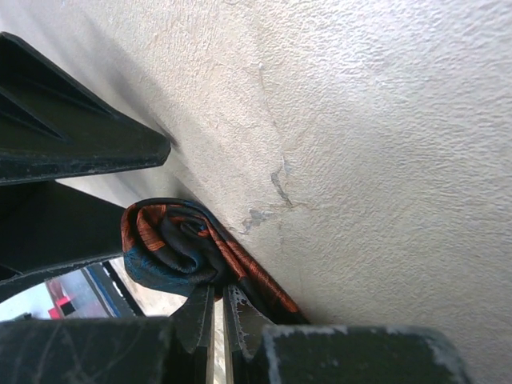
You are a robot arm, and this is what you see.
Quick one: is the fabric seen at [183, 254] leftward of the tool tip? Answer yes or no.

Yes.

